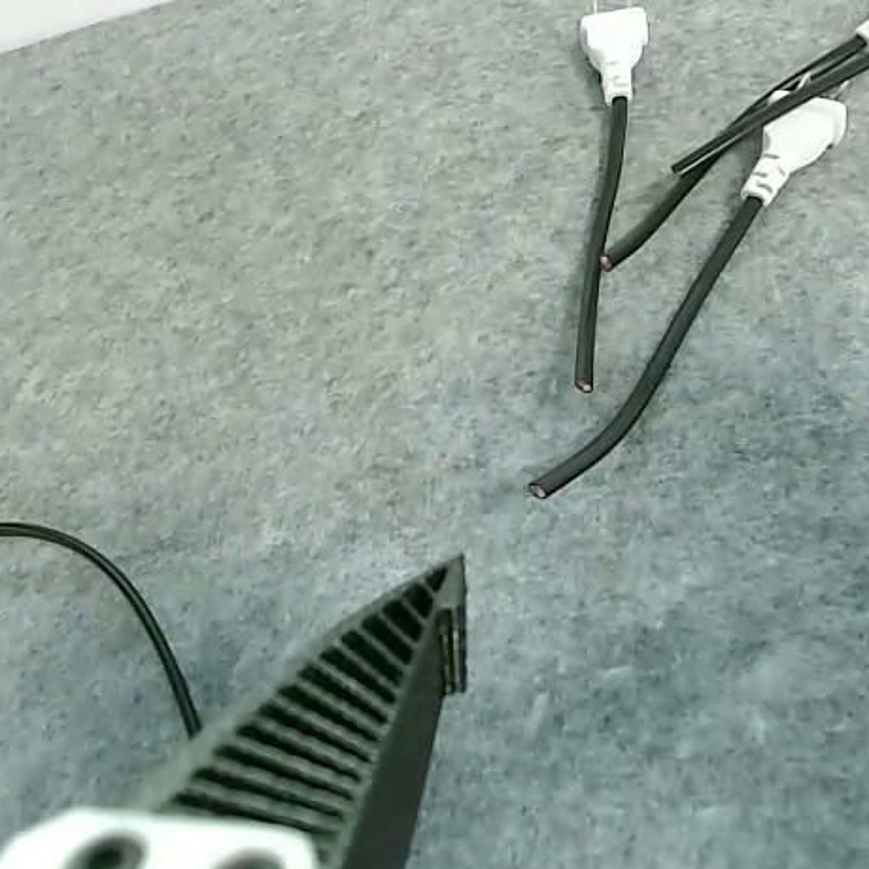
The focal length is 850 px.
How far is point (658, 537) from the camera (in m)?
0.211
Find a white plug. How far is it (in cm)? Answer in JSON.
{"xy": [614, 36], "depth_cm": 29.4}
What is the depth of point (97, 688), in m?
0.227
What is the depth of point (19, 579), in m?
0.251
